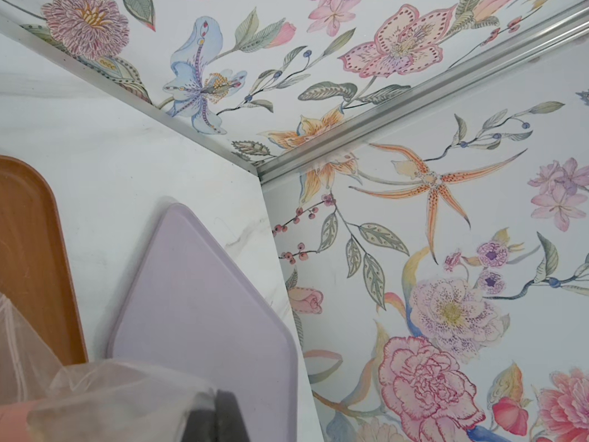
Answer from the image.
The estimated depth of the lavender tray seen at (208,318) from the camera is 42.6 centimeters.
The spot at pixel (565,292) sits deeper in the scene than the spot at pixel (181,319), by 22.2 centimeters.
In this photo, of the spot at pixel (251,303) and the spot at pixel (486,51), the more distant one is the spot at pixel (486,51).
The camera depth at the spot at pixel (43,201) is 26.7 centimeters.
The estimated depth of the spot at pixel (114,330) from the camera is 29.6 centimeters.
The spot at pixel (14,57) has a depth from the camera of 28.7 centimeters.
Straight-line distance, the spot at pixel (181,319) to the lavender tray seen at (208,318): 4.8 centimeters.
